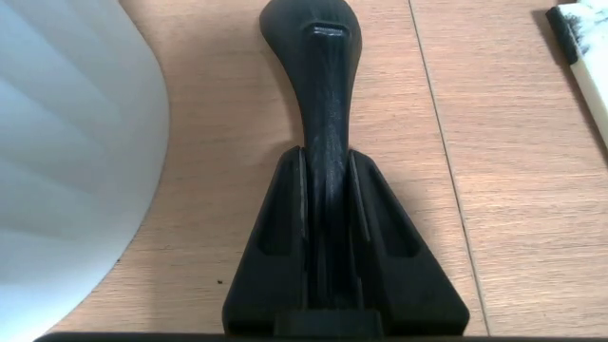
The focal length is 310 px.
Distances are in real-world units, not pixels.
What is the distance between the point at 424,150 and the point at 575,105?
9.0cm

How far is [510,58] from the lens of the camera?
0.180m

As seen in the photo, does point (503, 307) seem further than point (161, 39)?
No

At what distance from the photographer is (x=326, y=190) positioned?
11.8cm

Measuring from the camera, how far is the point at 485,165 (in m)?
0.155

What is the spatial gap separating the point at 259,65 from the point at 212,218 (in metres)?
0.091

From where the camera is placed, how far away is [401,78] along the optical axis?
0.577 feet

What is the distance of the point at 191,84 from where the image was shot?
0.562ft

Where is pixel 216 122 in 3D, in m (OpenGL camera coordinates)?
(-0.045, 0.025, -0.163)

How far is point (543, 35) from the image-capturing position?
18.5cm

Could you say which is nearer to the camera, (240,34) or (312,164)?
(312,164)

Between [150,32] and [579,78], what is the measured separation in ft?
0.790

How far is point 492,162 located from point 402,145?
4.6 cm

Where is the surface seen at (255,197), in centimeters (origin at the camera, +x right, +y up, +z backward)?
(-2.3, -1.3, -14.9)

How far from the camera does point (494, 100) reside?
0.558 feet

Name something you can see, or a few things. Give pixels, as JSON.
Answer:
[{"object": "holder", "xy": [67, 142]}, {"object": "spoon", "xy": [319, 57]}]

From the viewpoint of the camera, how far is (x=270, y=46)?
16.9 centimetres
